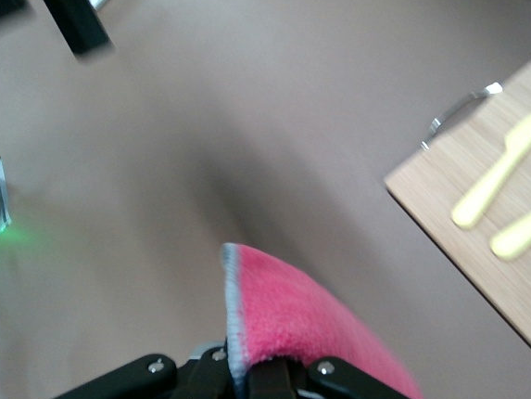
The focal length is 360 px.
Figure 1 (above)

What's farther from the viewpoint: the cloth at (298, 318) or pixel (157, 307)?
Pixel (157, 307).
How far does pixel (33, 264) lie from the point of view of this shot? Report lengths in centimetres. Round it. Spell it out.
Sixty-six centimetres.
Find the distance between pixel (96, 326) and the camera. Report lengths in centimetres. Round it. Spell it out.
Fifty-five centimetres.
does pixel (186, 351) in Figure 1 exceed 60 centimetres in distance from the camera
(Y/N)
N.
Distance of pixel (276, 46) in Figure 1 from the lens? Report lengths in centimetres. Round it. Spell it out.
Fifty-eight centimetres.
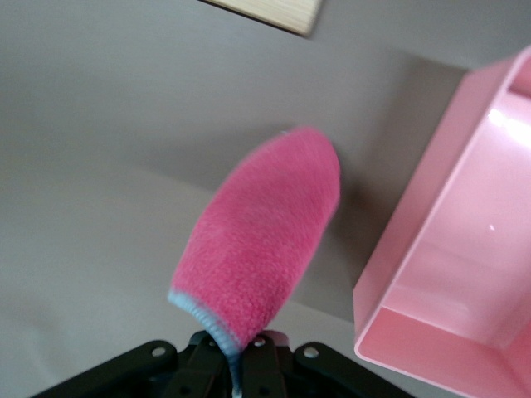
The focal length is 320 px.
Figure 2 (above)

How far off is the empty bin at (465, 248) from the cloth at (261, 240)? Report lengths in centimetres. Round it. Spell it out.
Thirty-five centimetres.
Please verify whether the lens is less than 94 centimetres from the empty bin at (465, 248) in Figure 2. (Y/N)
Y.
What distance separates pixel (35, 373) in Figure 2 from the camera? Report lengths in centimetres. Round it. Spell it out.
Fifty-five centimetres.
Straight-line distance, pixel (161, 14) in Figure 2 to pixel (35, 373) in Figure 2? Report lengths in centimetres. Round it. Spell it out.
Sixty-one centimetres.
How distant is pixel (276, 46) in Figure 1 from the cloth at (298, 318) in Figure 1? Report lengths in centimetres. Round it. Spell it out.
Fifty-four centimetres.
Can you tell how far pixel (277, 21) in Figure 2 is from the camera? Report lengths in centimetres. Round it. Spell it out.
Thirty-four centimetres.
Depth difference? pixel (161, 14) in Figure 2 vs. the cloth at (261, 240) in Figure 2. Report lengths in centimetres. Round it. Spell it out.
Twenty-one centimetres.
